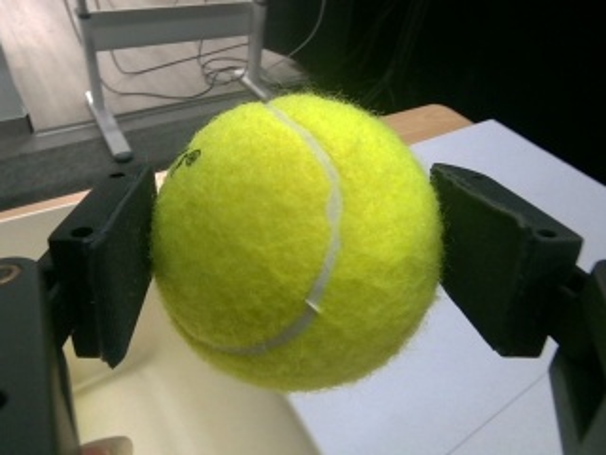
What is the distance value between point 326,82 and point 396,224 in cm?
211.7

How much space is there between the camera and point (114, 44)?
1516mm

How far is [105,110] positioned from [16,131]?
1.146ft

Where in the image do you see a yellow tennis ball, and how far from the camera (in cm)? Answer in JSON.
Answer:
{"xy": [296, 239], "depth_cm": 7.7}

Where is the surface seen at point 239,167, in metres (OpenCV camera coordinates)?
(-0.013, -0.012, 0.080)

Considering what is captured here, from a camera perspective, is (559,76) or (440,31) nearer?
(559,76)

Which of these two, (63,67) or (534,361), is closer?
(534,361)

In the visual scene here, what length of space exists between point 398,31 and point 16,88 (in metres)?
1.456

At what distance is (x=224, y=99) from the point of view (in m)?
2.019

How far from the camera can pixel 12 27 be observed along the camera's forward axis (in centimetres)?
221.5

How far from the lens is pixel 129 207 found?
87mm

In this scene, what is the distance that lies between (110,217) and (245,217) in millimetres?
27

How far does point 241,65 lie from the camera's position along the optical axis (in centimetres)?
231.8

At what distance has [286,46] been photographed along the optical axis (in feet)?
6.841

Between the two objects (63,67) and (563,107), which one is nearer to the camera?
(563,107)

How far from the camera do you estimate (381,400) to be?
0.309 metres

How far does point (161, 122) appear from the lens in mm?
1775

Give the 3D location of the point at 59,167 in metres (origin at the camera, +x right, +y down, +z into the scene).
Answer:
(-0.898, -0.220, 1.435)
